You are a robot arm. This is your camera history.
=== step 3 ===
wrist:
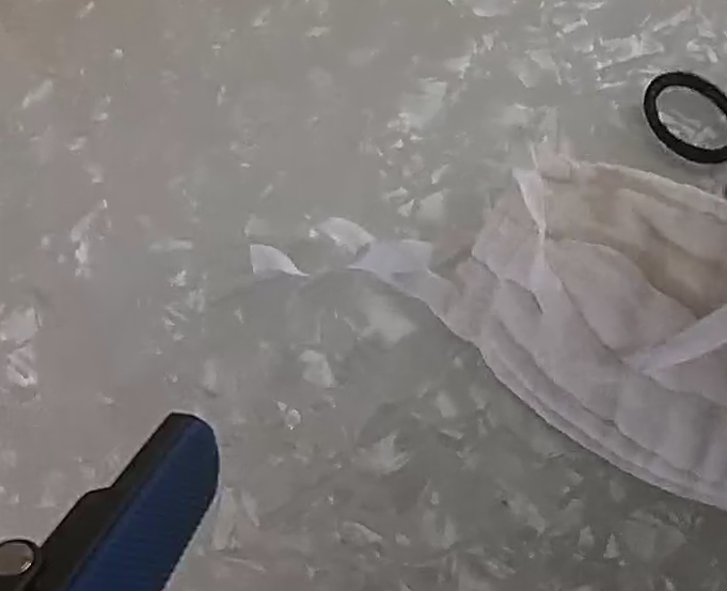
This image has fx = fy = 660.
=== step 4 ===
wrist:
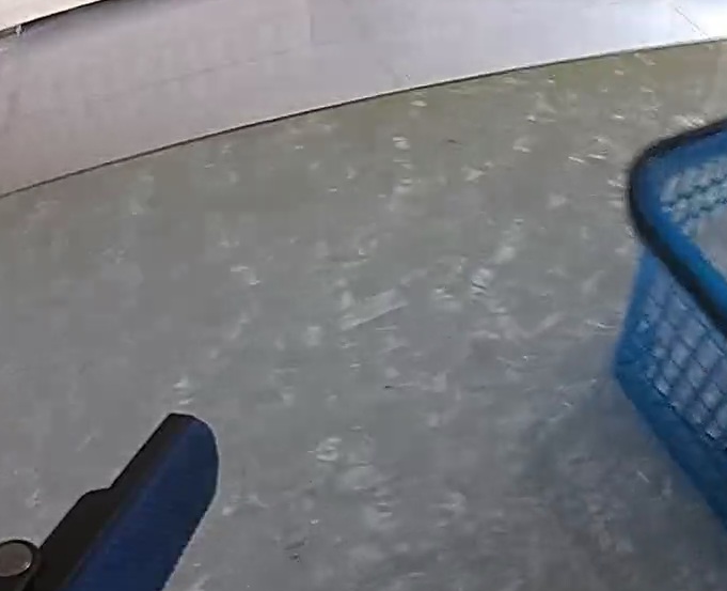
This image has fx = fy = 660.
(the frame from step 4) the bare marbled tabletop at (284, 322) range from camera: 35.0 cm
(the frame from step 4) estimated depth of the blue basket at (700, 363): 24.3 cm
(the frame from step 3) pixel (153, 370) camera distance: 21.7 cm
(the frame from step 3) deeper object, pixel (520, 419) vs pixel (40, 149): Pixel (40, 149)
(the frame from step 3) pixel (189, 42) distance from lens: 28.4 cm
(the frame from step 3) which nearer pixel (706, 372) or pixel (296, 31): Pixel (706, 372)
